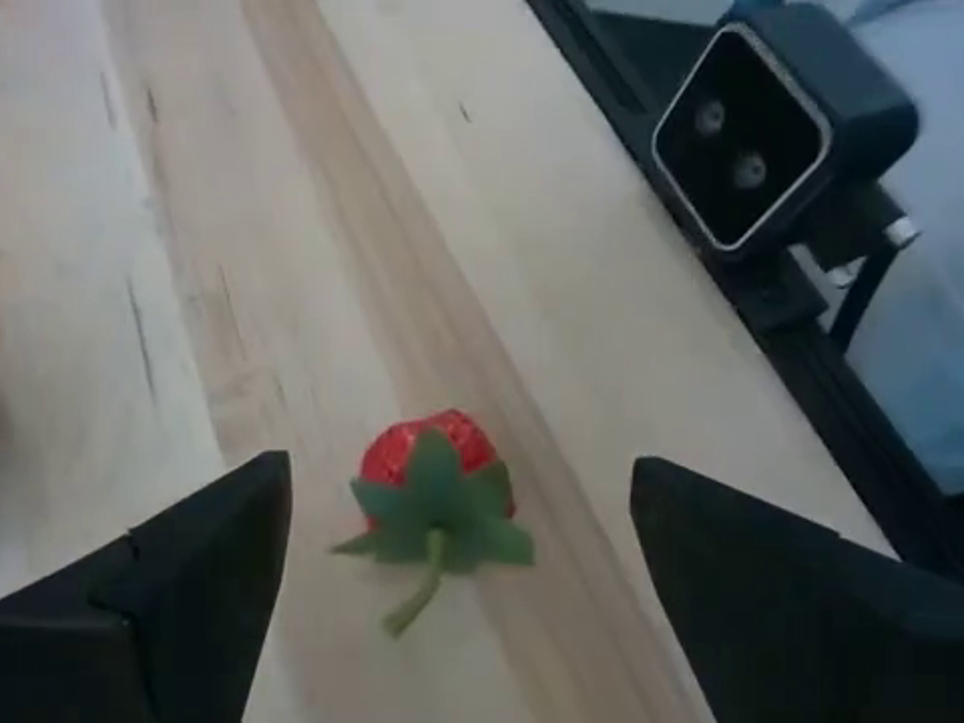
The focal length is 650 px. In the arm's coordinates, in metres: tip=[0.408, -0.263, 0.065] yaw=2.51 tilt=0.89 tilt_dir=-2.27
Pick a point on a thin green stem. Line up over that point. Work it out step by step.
Thin green stem: at (396, 621)
Where the gripper would land: (453, 507)
Offset right in the picture ≈ -0.008 m
Offset up in the picture ≈ -0.015 m
Picture right, in the arm's axes = (cos(yaw), sin(yaw)) = (cos(2.51), sin(2.51)) = (-0.807, 0.590)
Picture up, in the arm's axes = (-sin(yaw), cos(yaw)) = (-0.590, -0.807)
Move = offset right × picture right + offset up × picture up = -0.008 × (-0.807, 0.590) + (-0.015) × (-0.590, -0.807) = (0.015, 0.007) m
Goal = tip + move = (0.408, -0.263) + (0.015, 0.007) = (0.423, -0.256) m
Distance to move = √(0.015² + 0.007²) = 0.017 m
Lined up before the move (within 0.02 m)? 0.017 < 0.02, so yes
